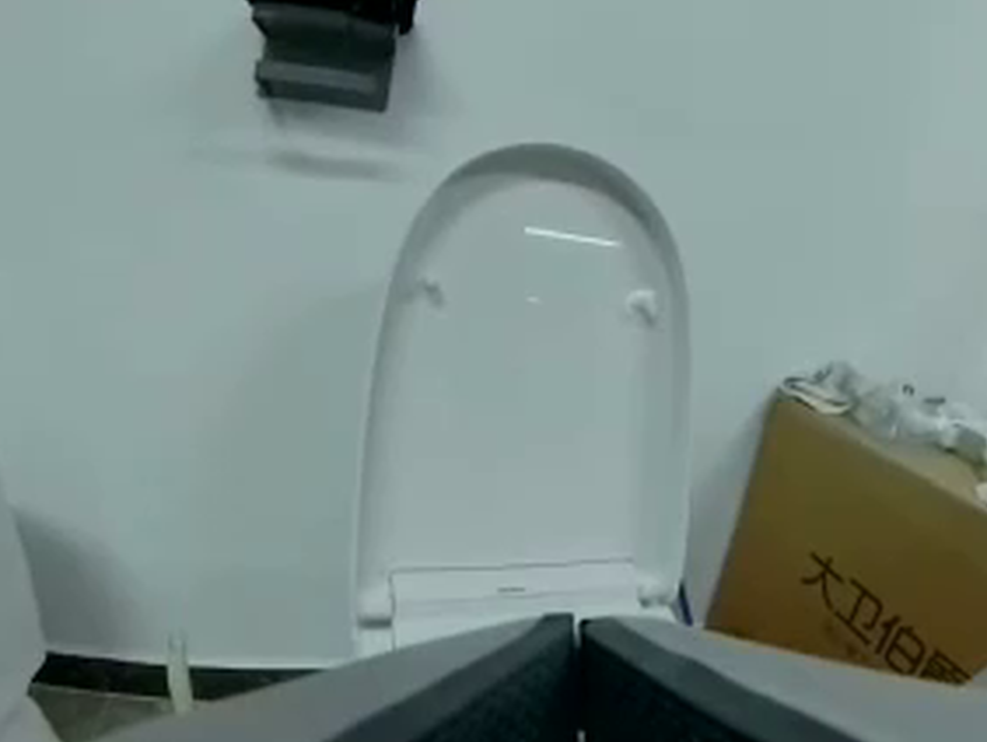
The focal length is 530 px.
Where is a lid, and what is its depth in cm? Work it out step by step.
Location: (530, 372)
Endpoints: (372, 378), (687, 378)
Apparent size = 687 - 372 = 315 px
Physical size ~ 37.4 cm
Distance = focal length * physical size / apparent size = 530 * 37.4 / 315 = 62.9 cm
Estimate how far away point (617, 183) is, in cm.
60.4
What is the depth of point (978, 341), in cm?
118.0
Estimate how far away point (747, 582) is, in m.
1.03
